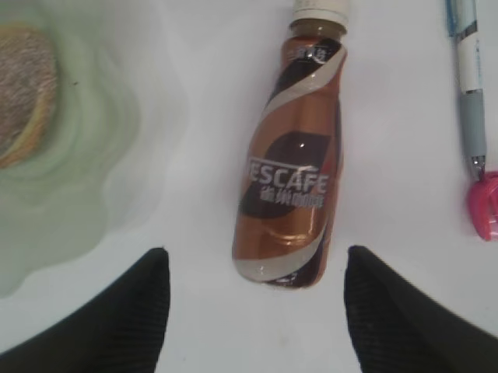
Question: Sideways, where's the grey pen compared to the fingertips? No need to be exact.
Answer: Right 121 mm.

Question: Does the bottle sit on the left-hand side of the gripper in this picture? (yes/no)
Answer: No.

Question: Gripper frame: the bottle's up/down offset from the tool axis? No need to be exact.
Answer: Up 9 mm.

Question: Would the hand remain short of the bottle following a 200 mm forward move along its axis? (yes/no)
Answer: No.

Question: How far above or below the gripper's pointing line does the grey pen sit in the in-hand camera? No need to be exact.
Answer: Up 80 mm.

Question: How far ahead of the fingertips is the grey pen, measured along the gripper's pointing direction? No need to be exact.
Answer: 144 mm.

